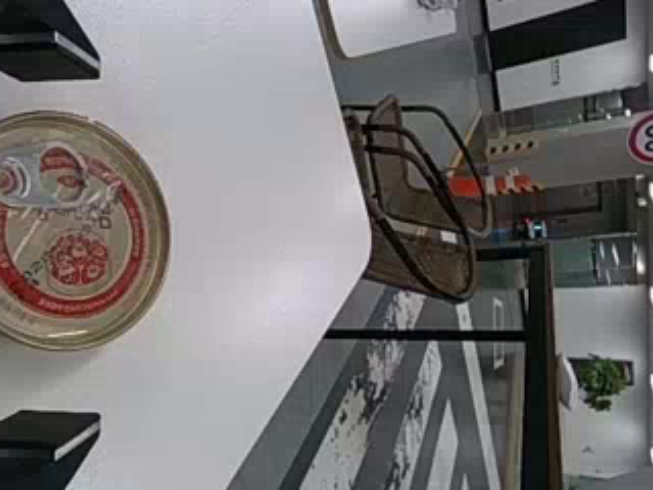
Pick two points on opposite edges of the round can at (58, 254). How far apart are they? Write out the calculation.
Physical size ≈ 7.4 cm
Edge pixels: (58, 113), (58, 348)
Size in pixels = 348 − 113 = 235 px
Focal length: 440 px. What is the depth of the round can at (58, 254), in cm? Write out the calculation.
Distance from the camera = focal length × physical size / size in pixels = 440 × 7.4 / 235 = 13.9 cm
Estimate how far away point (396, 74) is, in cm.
329.0
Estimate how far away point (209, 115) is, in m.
0.248
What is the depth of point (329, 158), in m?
0.379
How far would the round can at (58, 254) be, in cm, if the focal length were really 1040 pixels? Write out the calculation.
Distance from the camera = focal length × physical size / size in pixels = 1040 × 7.4 / 235 = 32.7 cm
